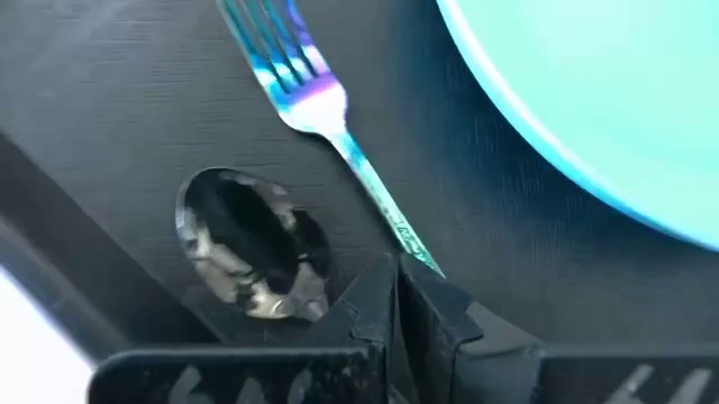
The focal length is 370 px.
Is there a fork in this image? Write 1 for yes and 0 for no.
1
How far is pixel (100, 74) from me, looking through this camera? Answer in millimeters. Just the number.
128
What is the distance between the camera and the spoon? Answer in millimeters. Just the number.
125
